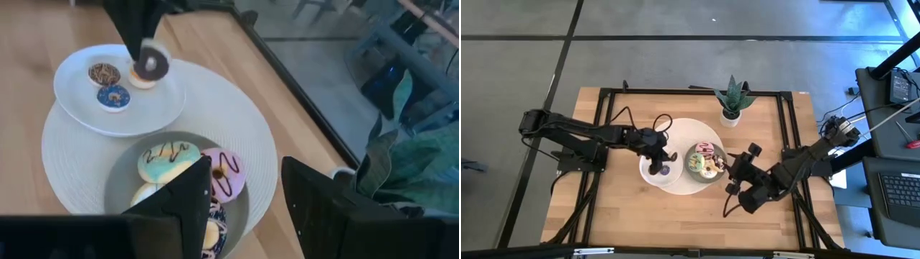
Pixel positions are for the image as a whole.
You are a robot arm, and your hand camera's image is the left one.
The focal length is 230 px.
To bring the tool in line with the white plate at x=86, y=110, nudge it left.
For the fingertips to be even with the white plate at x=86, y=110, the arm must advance 23.3 centimetres.
